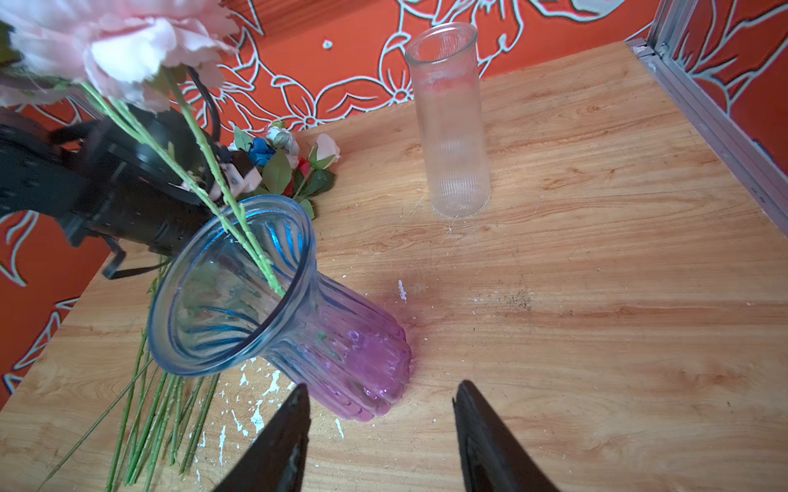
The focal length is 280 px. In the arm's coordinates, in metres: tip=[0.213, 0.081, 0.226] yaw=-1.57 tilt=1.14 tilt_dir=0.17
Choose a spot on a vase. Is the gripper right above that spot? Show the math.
Vase: pixel (332, 340)
Where the gripper would land: (460, 432)
Offset right in the image ≈ -0.063 m
Offset up in the image ≈ 0.045 m
Image right, in the arm's axes = (cos(yaw), sin(yaw)) = (cos(-1.57), sin(-1.57)) = (0.001, -1.000)
Image up, in the arm's axes = (-sin(yaw), cos(yaw)) = (1.000, 0.001)
Move = offset right × image right + offset up × image up = -0.063 × (0.001, -1.000) + 0.045 × (1.000, 0.001) = (0.045, 0.063) m
New position = tip + move = (0.213, 0.081) + (0.045, 0.063) = (0.258, 0.144) m
Length of the move = √(0.045² + 0.063²) = 0.077 m
Lined up (within 0.02 m)? 0.077 ≥ 0.02, so no
